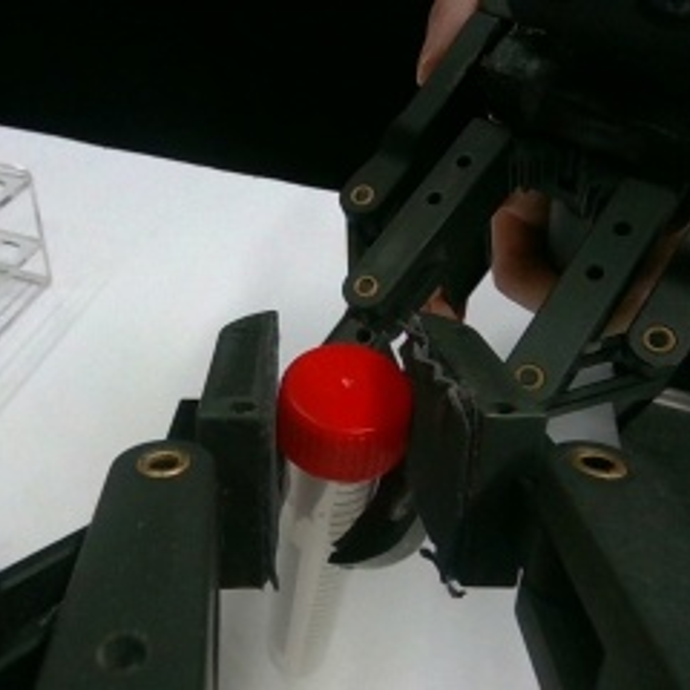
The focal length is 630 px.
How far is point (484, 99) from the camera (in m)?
0.145
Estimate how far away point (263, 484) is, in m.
0.077
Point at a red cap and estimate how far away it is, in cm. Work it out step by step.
Location: (346, 392)
Endpoints: (345, 346), (345, 481)
Apparent span = 481 - 346 = 135 px
Actual span ≈ 2.2 cm
Depth = focal length × actual span / apparent span = 630 × 2.2 / 135 = 10.3 cm
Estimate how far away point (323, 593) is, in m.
0.141
